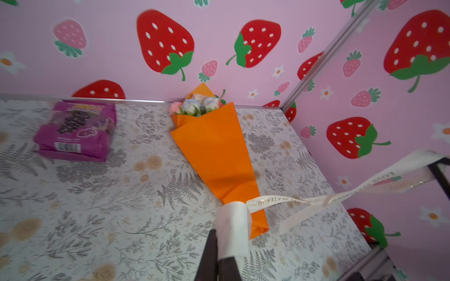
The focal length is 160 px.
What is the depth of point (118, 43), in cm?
45.2
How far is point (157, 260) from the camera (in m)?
0.37
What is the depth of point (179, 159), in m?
0.52
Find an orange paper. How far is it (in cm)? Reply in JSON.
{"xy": [208, 137], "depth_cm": 57.4}
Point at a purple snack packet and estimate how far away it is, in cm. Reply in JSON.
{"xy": [75, 136], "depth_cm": 38.6}
